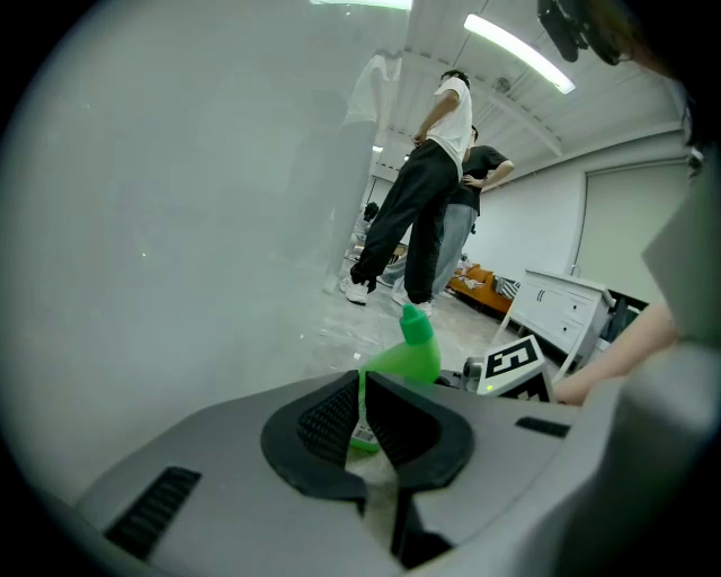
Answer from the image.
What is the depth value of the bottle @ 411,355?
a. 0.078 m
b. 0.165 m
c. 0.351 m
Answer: b
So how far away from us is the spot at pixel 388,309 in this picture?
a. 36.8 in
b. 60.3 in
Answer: a
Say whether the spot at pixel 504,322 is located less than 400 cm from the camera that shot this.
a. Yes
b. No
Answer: a
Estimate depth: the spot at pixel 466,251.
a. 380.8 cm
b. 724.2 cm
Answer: a
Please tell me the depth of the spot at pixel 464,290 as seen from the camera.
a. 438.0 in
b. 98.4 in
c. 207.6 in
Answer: b
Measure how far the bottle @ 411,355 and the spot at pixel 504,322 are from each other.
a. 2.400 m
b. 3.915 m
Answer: a
